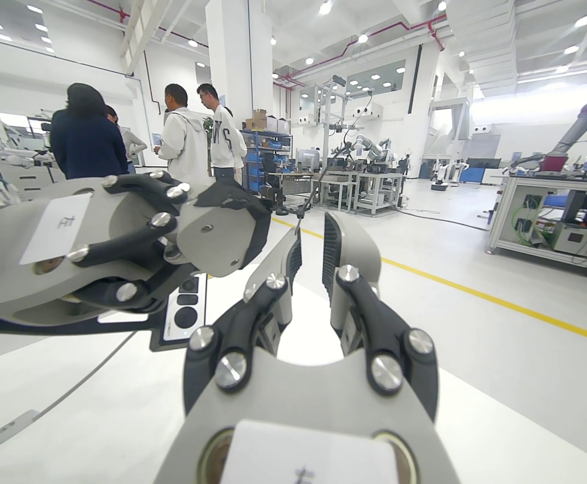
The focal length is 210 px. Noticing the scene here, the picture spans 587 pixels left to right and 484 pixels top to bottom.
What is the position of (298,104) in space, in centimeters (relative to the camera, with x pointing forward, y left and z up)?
(707.2, 45.1, 425.6)

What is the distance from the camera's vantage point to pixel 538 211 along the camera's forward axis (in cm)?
225.3

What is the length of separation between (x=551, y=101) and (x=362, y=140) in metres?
6.31

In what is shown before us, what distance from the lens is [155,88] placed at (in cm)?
600.8

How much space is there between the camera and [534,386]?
1052 mm

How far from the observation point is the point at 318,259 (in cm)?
232.3

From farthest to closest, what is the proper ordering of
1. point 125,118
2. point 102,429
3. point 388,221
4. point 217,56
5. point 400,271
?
1. point 125,118
2. point 217,56
3. point 388,221
4. point 400,271
5. point 102,429

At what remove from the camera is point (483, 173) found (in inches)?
241.99

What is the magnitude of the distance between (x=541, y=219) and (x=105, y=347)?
363.1cm

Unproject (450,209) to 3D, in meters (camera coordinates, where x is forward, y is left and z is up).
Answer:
(4.637, -3.174, 0.385)

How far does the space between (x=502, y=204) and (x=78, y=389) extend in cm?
334.5

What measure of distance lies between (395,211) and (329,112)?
2.47 metres

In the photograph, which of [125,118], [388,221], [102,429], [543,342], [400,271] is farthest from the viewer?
[125,118]

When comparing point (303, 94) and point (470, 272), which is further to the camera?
point (303, 94)

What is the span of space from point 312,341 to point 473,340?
1475 millimetres

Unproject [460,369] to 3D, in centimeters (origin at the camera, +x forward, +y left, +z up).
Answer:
(113.8, -82.9, -79.7)

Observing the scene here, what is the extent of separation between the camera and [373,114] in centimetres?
687.5

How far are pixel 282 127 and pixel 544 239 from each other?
17.204 ft

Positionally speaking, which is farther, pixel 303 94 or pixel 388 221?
pixel 303 94

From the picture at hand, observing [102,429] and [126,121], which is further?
[126,121]

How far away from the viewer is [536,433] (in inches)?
11.22

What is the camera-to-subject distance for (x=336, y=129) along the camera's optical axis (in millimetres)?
4415

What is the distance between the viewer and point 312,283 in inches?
73.69
